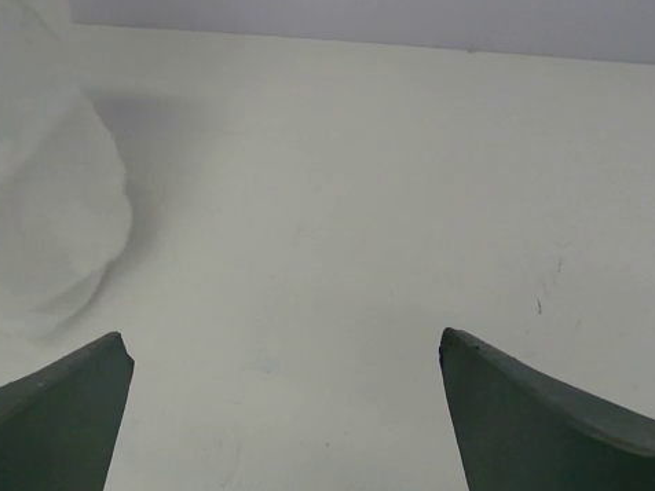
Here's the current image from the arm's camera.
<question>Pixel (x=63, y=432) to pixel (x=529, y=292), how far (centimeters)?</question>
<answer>approximately 40.6 cm</answer>
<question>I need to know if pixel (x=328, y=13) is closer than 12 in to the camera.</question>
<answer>nope</answer>
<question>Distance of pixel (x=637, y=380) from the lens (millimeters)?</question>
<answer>approximately 395 mm</answer>
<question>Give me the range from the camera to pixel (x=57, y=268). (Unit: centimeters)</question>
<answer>approximately 44.9 cm</answer>
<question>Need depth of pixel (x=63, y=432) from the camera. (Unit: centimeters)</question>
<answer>approximately 9.9 cm</answer>
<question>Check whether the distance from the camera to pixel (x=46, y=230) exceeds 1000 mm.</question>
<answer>nope</answer>
